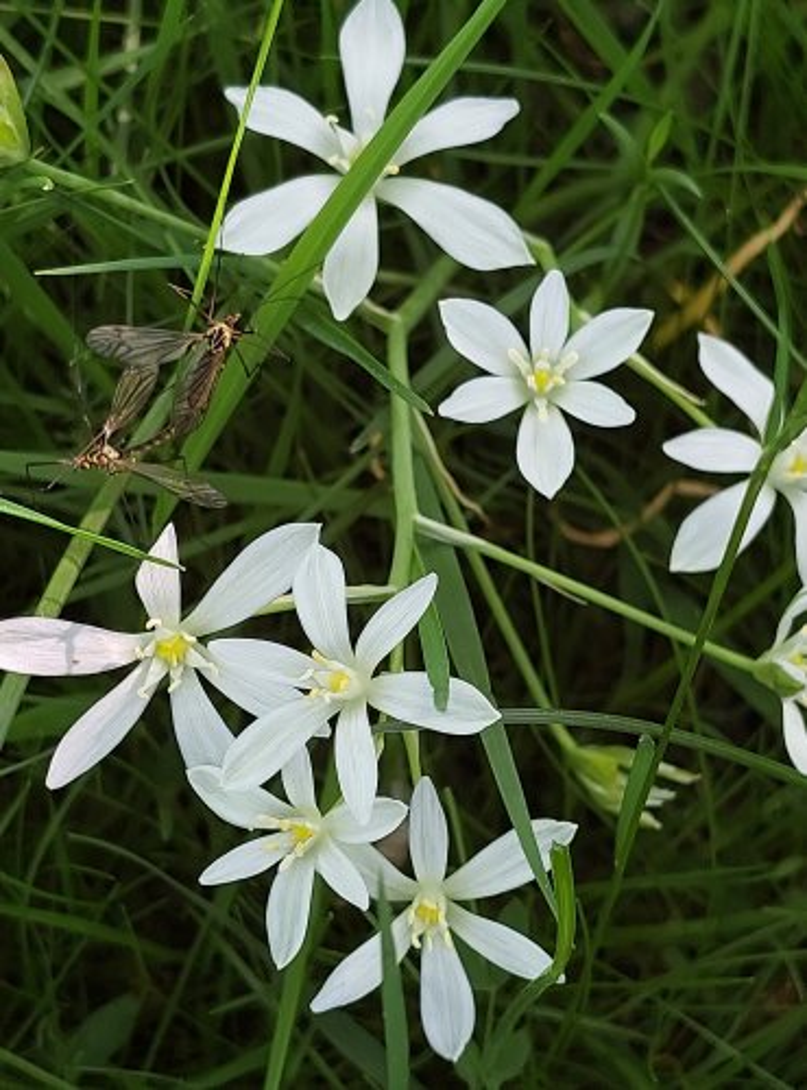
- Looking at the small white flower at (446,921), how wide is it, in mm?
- 28 mm
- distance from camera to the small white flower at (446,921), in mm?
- 308 mm
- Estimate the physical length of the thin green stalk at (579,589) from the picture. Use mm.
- 44 mm
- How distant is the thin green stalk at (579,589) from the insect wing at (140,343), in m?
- 0.060 m
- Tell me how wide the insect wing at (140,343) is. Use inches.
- 0.2 in
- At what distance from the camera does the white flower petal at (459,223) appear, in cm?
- 32.0 cm
